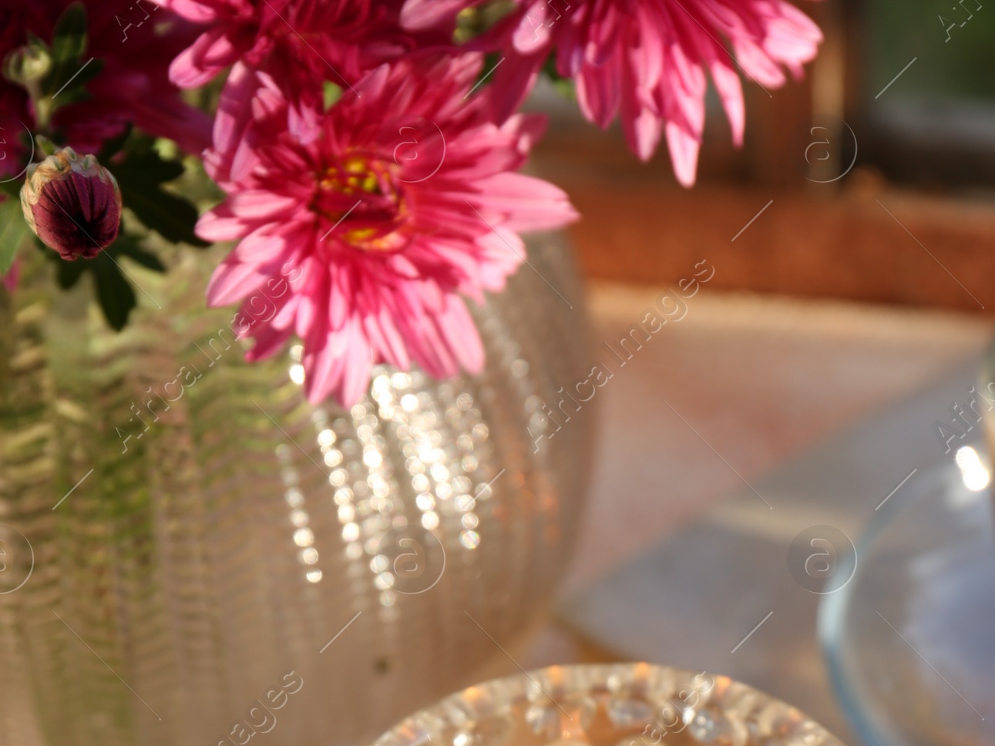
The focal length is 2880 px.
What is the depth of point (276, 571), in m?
0.499
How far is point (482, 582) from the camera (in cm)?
53.1
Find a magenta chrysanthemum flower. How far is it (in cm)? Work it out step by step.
Position in the image: (376, 220)
Opposite edges: (247, 313), (524, 116)
Size in pixels = √((524 − 247)² + (313 − 116)²) = 340 px
Actual size ≈ 4.8 cm
Distance = focal length × actual size ÷ size in pixels = 2880 × 4.8 ÷ 340 = 40.7 cm
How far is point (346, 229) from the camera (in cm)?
40.2
